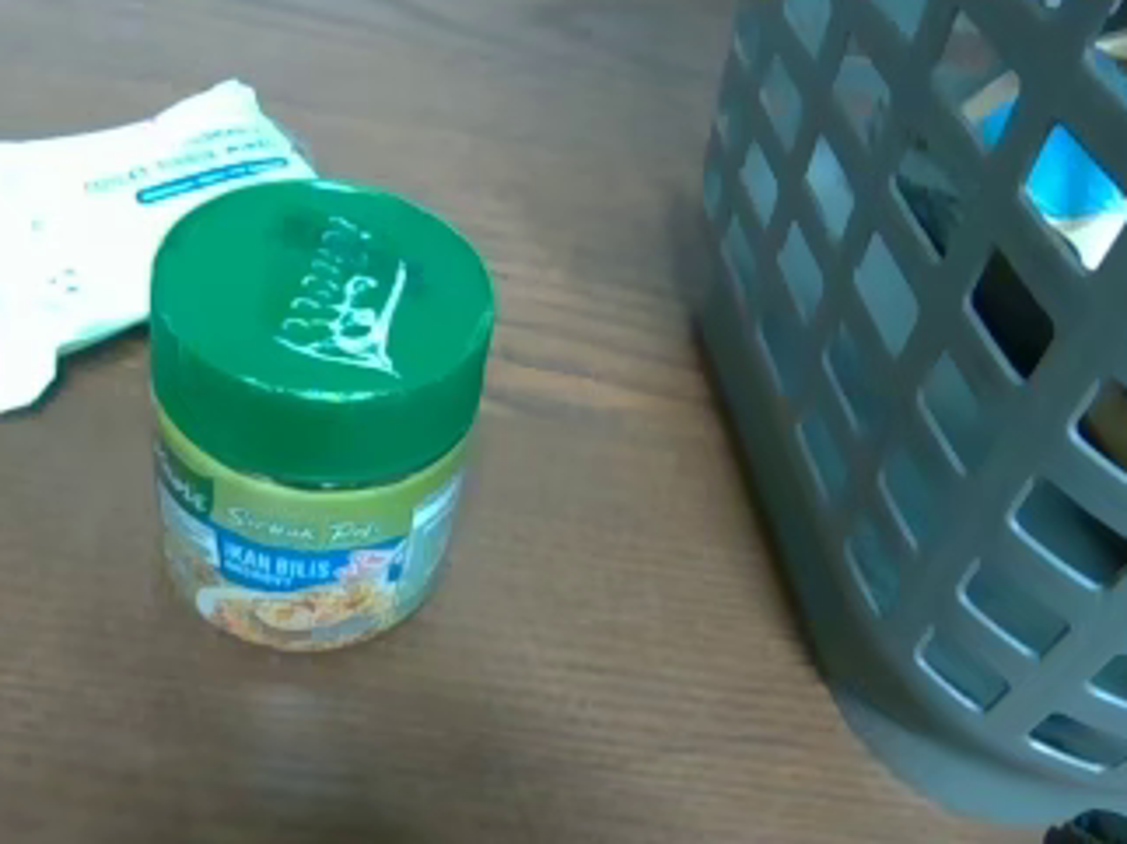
Prompt: If the white wipes pack at (47, 215) tows the green-lidded jar at (320, 285) behind it, which way is the pair heading in the image, left or right?
Response: left

Prompt: Compared with the green-lidded jar at (320, 285), which side edge of the frame is the white wipes pack at (47, 215) closer to, left or right?
Response: left

